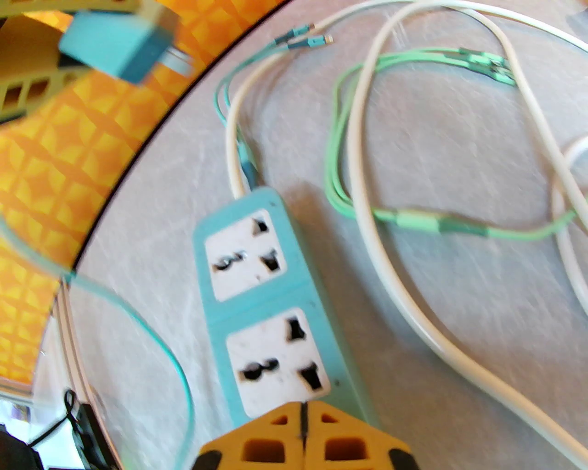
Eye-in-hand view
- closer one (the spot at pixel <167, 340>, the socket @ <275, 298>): The socket @ <275, 298>.
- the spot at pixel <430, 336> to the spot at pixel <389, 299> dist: 3 centimetres.
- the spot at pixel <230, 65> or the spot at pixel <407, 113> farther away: The spot at pixel <230, 65>.
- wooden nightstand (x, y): Not visible.
